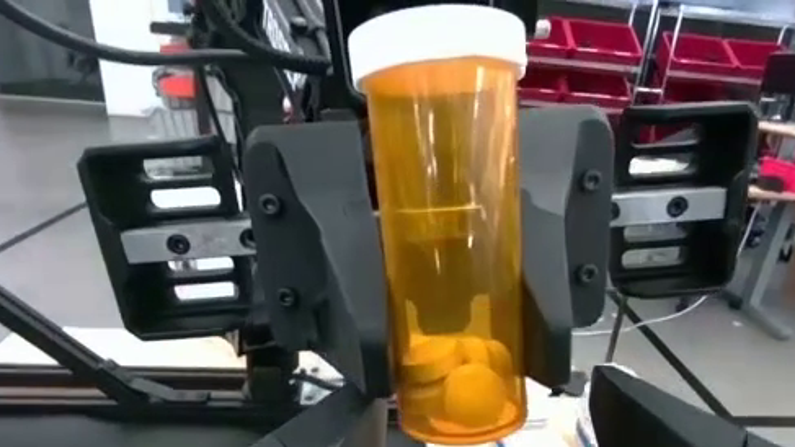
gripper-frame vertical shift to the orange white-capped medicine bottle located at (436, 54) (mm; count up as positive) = 62
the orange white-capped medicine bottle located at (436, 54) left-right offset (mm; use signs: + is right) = -10
